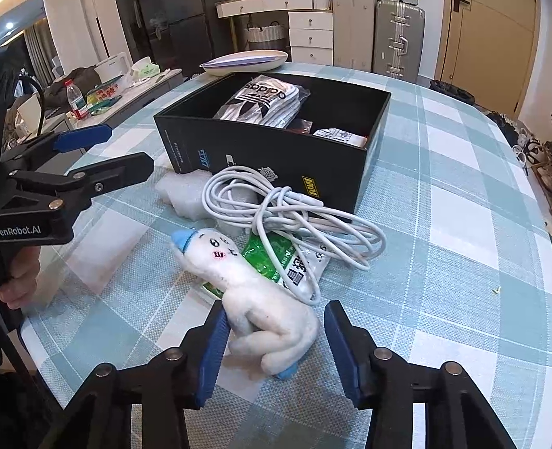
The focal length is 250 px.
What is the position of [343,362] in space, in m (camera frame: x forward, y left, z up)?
(0.079, -0.025, -0.051)

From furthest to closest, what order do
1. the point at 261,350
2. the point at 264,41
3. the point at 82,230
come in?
the point at 264,41, the point at 82,230, the point at 261,350

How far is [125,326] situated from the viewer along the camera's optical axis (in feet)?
0.461

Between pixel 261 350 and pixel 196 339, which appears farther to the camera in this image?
pixel 261 350

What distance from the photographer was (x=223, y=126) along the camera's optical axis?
16.1 centimetres

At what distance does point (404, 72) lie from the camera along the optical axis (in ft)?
4.508

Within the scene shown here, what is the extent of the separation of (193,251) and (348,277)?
0.326ft

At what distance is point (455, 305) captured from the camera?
0.436 ft

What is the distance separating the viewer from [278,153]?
0.156m

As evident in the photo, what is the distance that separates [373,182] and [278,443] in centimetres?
21.6

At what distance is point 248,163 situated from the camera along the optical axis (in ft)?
0.578

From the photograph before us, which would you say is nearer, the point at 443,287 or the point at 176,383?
the point at 176,383

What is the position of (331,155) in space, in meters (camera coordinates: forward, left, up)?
(0.136, -0.031, 0.040)

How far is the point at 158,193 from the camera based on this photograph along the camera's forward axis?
0.670 ft

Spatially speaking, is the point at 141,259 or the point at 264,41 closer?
the point at 141,259

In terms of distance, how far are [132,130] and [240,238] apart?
0.325 m

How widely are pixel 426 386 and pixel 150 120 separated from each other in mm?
468

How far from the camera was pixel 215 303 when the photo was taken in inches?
4.44

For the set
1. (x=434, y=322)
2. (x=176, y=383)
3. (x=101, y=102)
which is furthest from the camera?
(x=101, y=102)

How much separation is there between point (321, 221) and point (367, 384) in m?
0.087

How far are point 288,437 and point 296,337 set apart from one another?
0.205 feet

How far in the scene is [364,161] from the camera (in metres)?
0.127

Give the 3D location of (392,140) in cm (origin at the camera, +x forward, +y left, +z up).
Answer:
(26.2, -13.8, 10.3)
